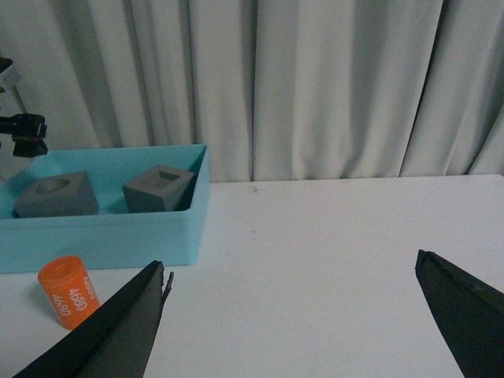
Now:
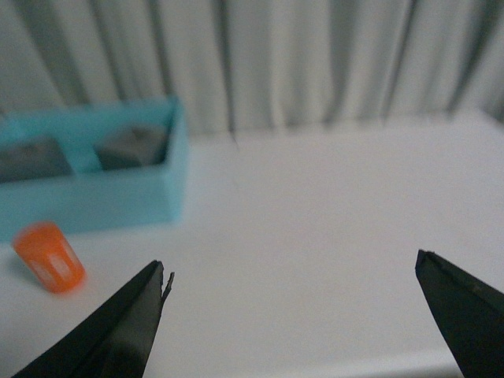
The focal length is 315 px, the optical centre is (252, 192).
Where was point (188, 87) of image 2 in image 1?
[215, 137]
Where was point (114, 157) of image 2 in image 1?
[140, 199]
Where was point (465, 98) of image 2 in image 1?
[483, 162]
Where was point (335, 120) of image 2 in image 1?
[354, 176]
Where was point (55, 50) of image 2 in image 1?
[99, 97]
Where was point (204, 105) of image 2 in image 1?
[228, 153]
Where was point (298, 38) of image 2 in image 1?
[321, 99]
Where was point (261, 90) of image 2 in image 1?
[284, 144]
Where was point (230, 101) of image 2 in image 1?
[253, 152]
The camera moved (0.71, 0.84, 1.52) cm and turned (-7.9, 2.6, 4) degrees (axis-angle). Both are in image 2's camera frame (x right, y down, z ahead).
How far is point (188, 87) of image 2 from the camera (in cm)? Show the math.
In image 1: (215, 137)
Lens distortion: small
Without the rotation = (215, 137) rotated by (7.9, -2.6, -4) degrees = (193, 94)
Disparity in y = 94 − 87 = 7 px, too small to triangulate
Estimated depth ≈ 58.4 cm
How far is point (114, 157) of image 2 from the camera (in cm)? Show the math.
In image 1: (140, 199)
Lens distortion: small
Without the rotation = (140, 199) rotated by (7.9, -2.6, -4) degrees = (122, 164)
Disparity in x = 122 − 114 = 8 px, too small to triangulate
Estimated depth ≈ 47.9 cm
